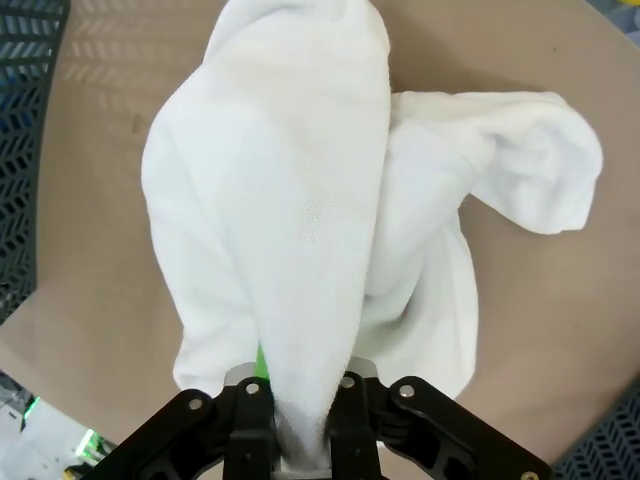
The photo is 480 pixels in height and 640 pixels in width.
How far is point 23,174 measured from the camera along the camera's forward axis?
0.208 m

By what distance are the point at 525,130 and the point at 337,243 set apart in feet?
0.390

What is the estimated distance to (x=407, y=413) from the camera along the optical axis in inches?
3.62

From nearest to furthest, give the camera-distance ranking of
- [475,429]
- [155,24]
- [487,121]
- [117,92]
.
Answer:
[475,429] → [487,121] → [155,24] → [117,92]

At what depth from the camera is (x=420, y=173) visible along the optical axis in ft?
0.415

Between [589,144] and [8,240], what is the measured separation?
0.402m

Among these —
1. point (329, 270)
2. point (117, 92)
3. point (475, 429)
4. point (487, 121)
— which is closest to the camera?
point (475, 429)

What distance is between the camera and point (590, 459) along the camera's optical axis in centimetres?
26.2

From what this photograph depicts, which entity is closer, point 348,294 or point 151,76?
point 348,294

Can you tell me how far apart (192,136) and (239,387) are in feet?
0.276

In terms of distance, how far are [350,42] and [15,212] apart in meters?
0.273

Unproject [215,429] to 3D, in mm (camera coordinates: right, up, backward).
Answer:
(-29, -50, -91)

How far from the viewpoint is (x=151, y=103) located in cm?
20.0

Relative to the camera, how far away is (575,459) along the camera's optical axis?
28.4 cm

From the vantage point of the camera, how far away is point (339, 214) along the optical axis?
0.110 m

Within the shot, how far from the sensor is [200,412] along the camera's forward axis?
0.089 meters

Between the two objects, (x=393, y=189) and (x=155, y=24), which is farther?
(x=155, y=24)

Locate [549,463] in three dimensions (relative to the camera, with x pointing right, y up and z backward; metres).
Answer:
(0.274, -0.254, -0.317)

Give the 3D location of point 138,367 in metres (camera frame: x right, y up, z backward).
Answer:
(-0.169, -0.110, -0.300)

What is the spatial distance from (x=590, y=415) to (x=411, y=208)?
0.351 metres

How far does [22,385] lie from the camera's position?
36.8 cm

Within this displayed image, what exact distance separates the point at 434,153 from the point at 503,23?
0.116m

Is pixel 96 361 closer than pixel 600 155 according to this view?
No
